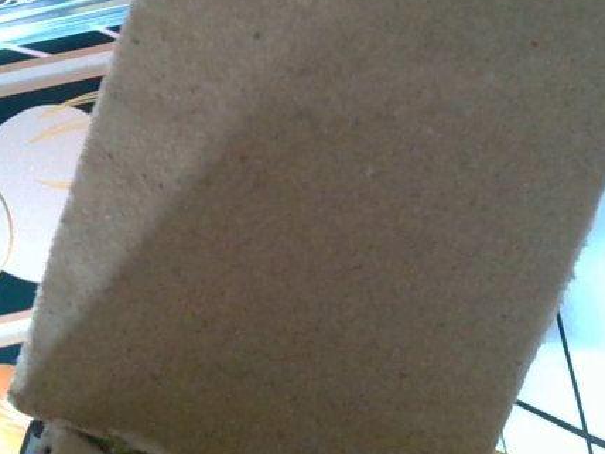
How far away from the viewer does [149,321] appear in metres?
0.066

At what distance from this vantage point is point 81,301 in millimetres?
67

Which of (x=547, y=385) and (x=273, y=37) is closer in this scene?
(x=273, y=37)

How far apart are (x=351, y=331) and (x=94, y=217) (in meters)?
0.034

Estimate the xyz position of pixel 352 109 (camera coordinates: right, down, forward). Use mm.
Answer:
(6, -14, 66)

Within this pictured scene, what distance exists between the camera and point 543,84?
0.066 metres

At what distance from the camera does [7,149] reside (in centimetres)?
79.6

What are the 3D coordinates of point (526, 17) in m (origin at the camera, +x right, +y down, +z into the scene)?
(0.026, -0.024, 0.066)

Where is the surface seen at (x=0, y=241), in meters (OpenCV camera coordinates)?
(-0.430, 0.020, 0.783)

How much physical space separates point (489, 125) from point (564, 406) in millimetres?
212

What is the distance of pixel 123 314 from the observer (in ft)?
0.217

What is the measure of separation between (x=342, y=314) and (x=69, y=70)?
0.851 metres

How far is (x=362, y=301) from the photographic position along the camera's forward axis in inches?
2.59

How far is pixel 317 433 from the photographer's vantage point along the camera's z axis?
6.6 cm

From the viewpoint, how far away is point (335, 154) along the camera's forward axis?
6.6 cm

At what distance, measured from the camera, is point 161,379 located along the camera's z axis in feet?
0.217

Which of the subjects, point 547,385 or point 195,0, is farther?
point 547,385

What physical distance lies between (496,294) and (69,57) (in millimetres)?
865

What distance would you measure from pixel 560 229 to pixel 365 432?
3.3 cm

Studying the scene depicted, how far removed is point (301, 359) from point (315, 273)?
0.010 metres

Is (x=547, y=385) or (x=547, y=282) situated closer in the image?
(x=547, y=282)
